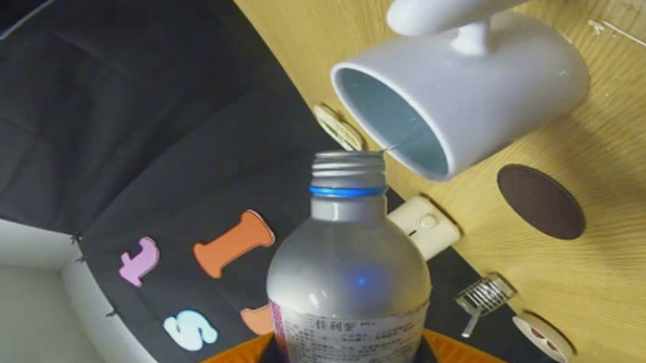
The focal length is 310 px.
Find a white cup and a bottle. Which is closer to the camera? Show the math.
White cup: pixel (450, 90), depth ≈ 6.8 cm
Bottle: pixel (349, 283), depth ≈ 9.7 cm
Depths: 6.8 < 9.7
Closer: white cup
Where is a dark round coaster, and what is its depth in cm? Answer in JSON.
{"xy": [540, 200], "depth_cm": 20.3}
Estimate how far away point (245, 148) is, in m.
0.957
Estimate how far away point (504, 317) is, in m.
0.826
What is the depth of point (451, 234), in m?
0.516
